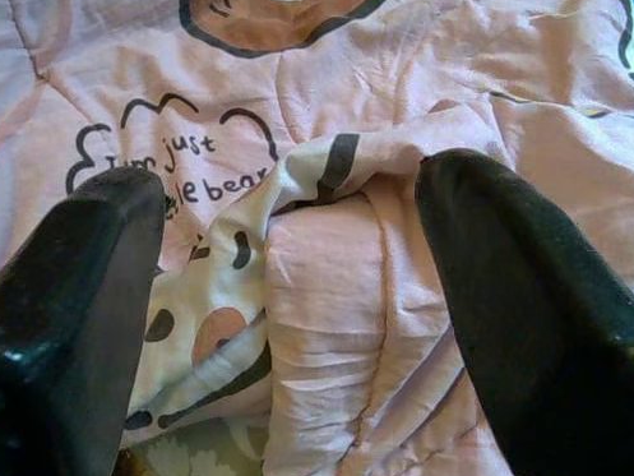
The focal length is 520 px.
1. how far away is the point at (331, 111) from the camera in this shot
about 34.7 cm
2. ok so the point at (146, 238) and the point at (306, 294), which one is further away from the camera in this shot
the point at (306, 294)
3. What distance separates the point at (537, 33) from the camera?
about 36.7 cm
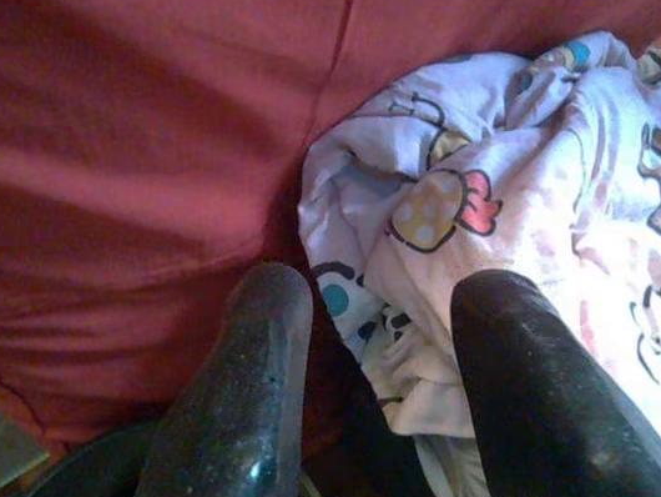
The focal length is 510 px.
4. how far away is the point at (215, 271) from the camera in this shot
about 40.0 cm
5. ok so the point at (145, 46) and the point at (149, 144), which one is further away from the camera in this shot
the point at (149, 144)
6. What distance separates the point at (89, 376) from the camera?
about 42.3 cm
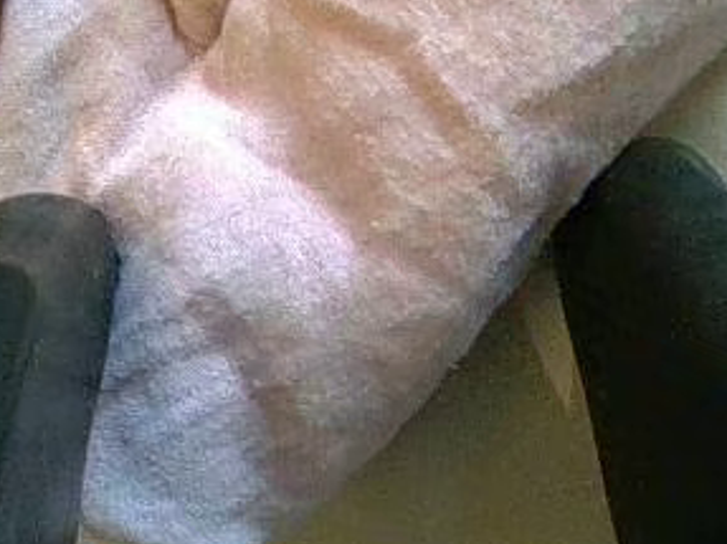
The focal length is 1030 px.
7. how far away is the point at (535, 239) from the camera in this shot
about 9.2 cm
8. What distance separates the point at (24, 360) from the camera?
about 6.8 cm
